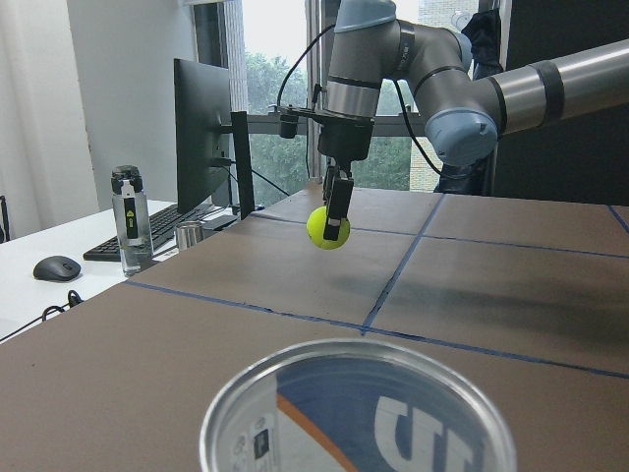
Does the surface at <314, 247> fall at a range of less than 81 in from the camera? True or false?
True
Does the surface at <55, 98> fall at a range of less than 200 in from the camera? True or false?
True
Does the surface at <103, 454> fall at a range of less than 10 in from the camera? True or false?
False
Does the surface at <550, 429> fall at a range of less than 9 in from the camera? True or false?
False
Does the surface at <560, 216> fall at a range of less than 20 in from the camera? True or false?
False
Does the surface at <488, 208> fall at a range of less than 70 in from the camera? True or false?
True
